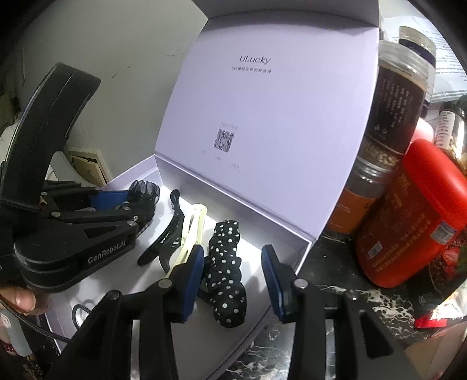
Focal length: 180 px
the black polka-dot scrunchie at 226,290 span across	3 cm
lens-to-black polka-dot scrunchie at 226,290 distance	11 cm
